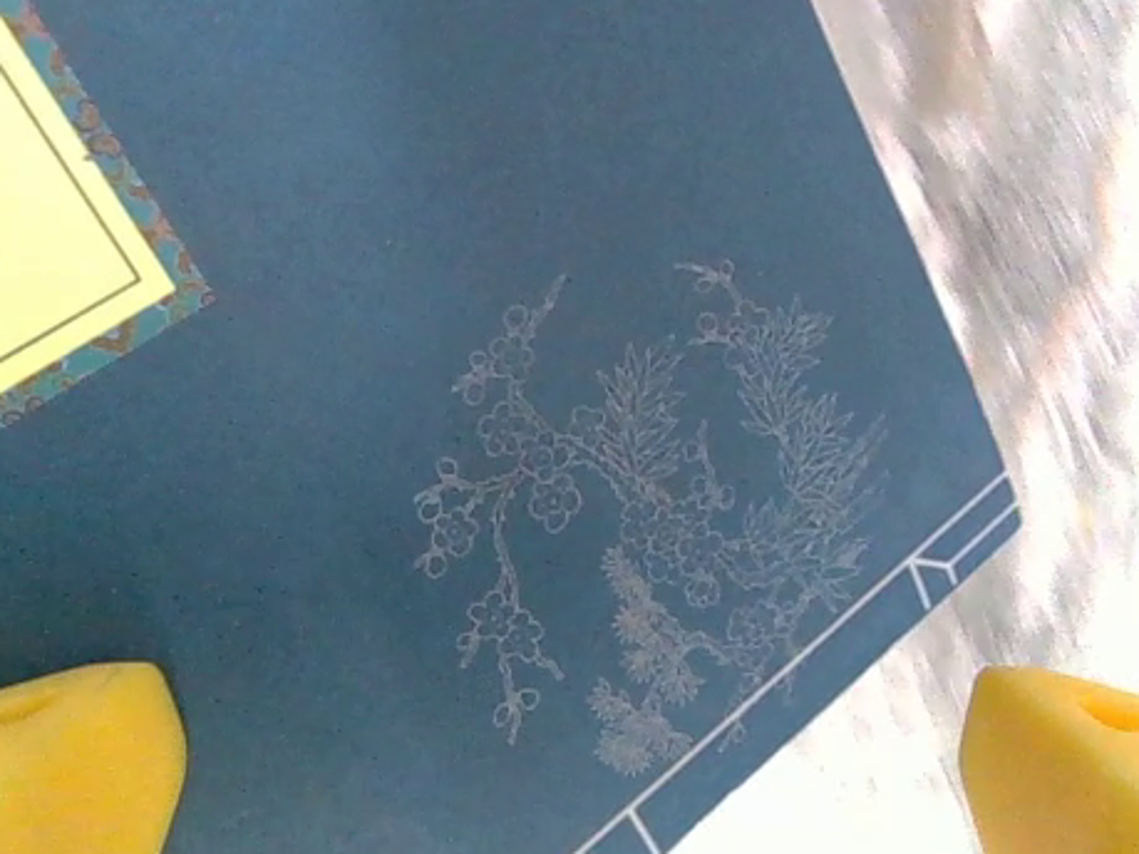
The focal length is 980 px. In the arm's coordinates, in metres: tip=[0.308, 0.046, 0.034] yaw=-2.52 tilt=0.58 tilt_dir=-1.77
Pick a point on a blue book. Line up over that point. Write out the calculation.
Blue book: pixel (333, 274)
Spot straight below the gripper: (499, 666)
Gap right in the picture ~ -0.017 m
Gap up in the picture ~ 0.043 m
Picture right, in the arm's axes = (cos(yaw), sin(yaw)) = (cos(-2.52), sin(-2.52)) = (-0.813, -0.582)
Picture up, in the arm's axes = (-sin(yaw), cos(yaw)) = (0.582, -0.813)
Move = gap right * picture right + gap up * picture up = -0.017 * (-0.813, -0.582) + 0.043 * (0.582, -0.813) = (0.039, -0.025) m
Goal = tip + move = (0.308, 0.046) + (0.039, -0.025) = (0.347, 0.021) m
Length of the move = sqrt(0.039**2 + (-0.025)**2) = 0.046 m
Lined up before the move (within 0.02 m)? 0.046 >= 0.02, so no
